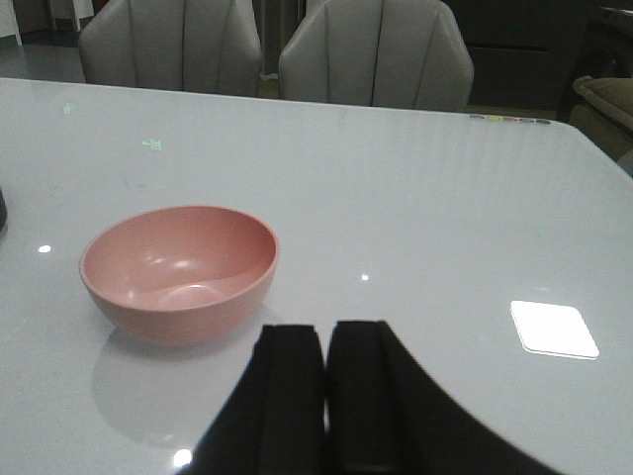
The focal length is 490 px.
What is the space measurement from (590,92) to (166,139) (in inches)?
51.98

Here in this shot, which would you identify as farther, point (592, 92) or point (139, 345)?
point (592, 92)

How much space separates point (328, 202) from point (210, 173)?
162 millimetres

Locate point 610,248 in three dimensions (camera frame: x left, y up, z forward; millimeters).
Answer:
(-299, -23, 494)

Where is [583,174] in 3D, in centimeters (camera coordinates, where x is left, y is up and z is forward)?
(-36.2, 6.9, 66.1)

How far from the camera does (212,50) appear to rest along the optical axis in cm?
130.1

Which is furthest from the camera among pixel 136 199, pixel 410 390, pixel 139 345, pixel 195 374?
pixel 136 199

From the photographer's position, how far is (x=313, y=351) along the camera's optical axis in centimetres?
10.0

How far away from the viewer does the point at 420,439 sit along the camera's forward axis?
72mm

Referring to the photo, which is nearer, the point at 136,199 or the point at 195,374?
the point at 195,374

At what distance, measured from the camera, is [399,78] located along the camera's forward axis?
1255 millimetres

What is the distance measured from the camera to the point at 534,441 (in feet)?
0.961

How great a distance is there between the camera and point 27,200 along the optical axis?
20.68 inches

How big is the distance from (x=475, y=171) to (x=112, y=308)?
50.1 cm

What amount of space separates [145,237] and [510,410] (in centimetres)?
29.1

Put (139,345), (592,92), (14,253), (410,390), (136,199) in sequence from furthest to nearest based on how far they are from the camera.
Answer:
1. (592,92)
2. (136,199)
3. (14,253)
4. (139,345)
5. (410,390)

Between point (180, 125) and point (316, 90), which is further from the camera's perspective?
point (316, 90)

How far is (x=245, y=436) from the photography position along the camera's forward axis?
0.075 m

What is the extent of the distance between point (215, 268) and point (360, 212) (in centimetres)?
19.3

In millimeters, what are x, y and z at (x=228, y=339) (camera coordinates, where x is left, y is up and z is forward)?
(61, -82, 354)

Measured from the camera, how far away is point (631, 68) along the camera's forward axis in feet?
5.222

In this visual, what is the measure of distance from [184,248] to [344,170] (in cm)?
28.9

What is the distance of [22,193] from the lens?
21.20 inches
